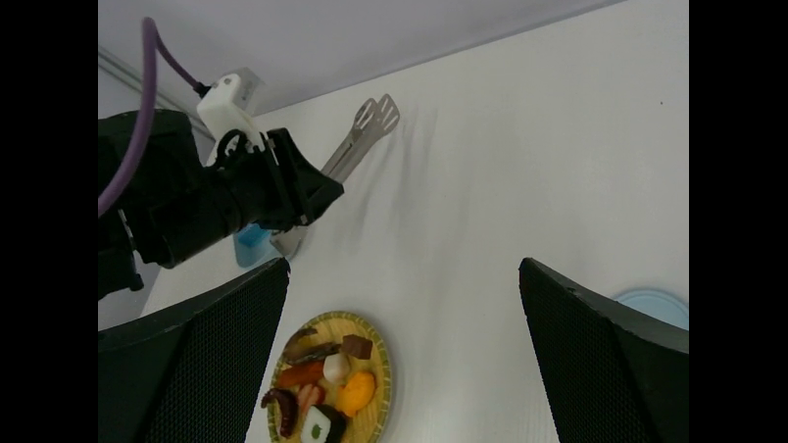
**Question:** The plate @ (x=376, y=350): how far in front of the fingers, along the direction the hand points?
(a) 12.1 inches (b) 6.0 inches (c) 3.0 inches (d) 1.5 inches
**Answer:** c

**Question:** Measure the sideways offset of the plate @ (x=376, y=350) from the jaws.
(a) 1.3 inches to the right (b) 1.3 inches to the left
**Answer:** b

